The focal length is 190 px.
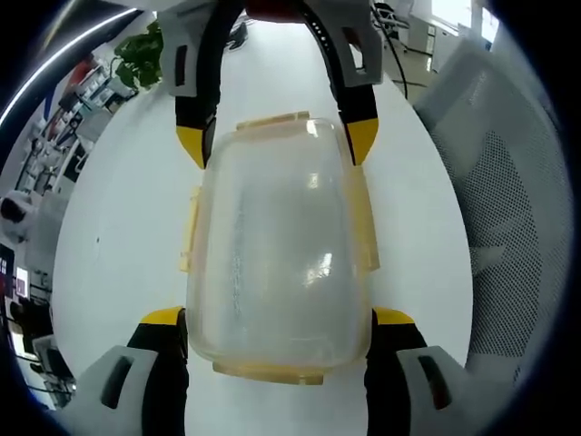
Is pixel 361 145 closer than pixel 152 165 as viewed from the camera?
Yes

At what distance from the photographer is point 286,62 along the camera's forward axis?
0.33 meters

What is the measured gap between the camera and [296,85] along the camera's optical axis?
0.28m

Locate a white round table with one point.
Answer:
(118,227)

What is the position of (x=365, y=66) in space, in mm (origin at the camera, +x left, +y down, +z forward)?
(-41, -79, 69)

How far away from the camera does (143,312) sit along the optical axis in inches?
7.30

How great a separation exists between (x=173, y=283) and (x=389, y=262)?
0.761ft

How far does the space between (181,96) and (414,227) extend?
0.22 m

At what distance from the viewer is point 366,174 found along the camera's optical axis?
18.7 cm

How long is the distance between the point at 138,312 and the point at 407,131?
44.3 centimetres

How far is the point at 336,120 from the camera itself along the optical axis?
0.737 ft

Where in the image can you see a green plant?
(135, 60)

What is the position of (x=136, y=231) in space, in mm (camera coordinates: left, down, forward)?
(238, 17, 238)

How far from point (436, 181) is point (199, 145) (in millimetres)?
237

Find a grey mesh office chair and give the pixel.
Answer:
(517, 227)

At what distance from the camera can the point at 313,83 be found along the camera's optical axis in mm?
270

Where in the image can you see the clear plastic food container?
(277, 245)

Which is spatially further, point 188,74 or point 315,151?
point 315,151

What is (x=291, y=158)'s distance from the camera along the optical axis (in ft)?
0.54

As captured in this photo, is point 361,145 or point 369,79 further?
point 361,145

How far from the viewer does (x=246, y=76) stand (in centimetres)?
33.3
